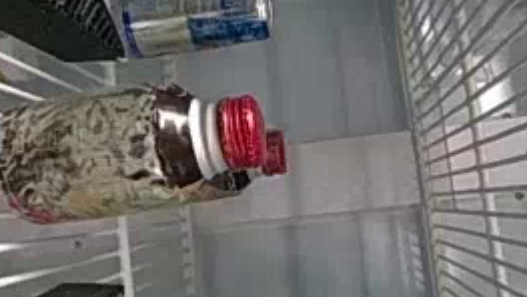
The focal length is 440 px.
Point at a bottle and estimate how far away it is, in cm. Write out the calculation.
Pixel: (99, 155)
Edges: (119, 93), (137, 212)
Apparent size = √((137 − 119)² + (212 − 93)²) = 120 px
True size ≈ 5.9 cm
Depth = focal length × true size / apparent size = 440 × 5.9 / 120 = 21.6 cm
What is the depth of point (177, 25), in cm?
37.1
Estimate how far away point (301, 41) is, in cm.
53.2
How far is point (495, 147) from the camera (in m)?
0.471
